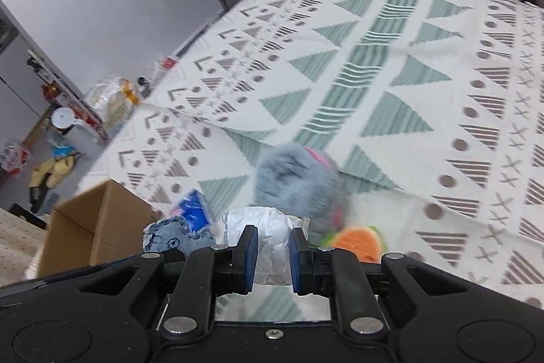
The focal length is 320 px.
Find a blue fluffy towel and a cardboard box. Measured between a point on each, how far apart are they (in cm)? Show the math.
Blue fluffy towel: pixel (297, 178), depth ≈ 28.1 cm
Cardboard box: pixel (89, 232), depth ≈ 44.0 cm
Gap in the image plane ≈ 33.5 cm
Depth gap = 44.0 - 28.1 = 15.9 cm
Total distance = sqrt(gap in the image plane^2 + depth gap^2) = sqrt(33.5^2 + 15.9^2) = 37.1 cm
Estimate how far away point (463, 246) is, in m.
0.23
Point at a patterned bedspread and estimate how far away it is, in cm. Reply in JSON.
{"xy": [443, 99], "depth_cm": 32.1}
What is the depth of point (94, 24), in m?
1.20
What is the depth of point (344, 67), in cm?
42.7
